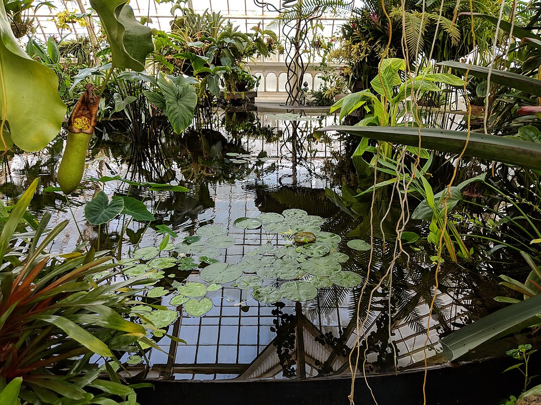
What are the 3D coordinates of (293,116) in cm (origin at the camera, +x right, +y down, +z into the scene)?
(27, -102, 453)

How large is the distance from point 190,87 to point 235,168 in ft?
2.00

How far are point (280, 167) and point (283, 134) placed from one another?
52.6 inches

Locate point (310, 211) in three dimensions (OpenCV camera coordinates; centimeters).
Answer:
(20, 5, 189)

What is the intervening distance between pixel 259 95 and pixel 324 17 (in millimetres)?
2810

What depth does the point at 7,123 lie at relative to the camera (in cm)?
73

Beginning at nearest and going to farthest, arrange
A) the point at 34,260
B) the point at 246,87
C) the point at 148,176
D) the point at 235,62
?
the point at 34,260, the point at 148,176, the point at 235,62, the point at 246,87

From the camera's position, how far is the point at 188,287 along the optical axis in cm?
122

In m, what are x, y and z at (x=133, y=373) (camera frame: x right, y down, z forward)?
(-0.32, 0.41, 0.90)

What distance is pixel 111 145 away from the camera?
3.32m

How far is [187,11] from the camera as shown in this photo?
4660 millimetres

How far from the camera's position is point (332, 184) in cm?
230

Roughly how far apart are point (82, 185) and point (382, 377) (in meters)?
1.90

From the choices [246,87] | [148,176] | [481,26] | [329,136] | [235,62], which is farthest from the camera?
[246,87]

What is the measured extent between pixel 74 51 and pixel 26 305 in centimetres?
629

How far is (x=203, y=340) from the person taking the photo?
3.38ft

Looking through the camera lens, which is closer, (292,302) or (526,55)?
(292,302)

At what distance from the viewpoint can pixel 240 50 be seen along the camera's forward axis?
384 centimetres

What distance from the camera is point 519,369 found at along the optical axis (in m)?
0.94

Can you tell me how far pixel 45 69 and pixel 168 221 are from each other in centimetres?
120

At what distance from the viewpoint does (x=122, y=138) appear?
12.1ft

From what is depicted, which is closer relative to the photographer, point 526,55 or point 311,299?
point 311,299

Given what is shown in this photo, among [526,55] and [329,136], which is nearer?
[526,55]
